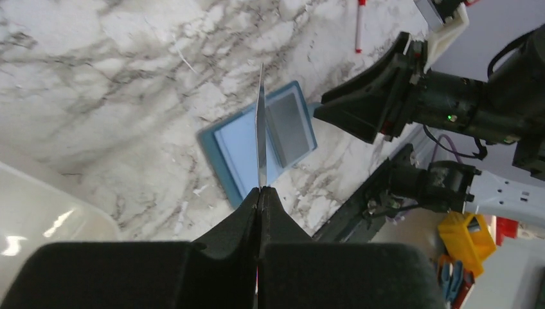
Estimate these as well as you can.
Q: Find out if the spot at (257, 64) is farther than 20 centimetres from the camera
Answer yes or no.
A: Yes.
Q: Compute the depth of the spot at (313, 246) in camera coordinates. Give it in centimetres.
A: 3.4 centimetres.
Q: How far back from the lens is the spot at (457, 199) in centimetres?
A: 45.0 centimetres.
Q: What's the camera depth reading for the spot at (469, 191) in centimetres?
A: 44.7 centimetres.
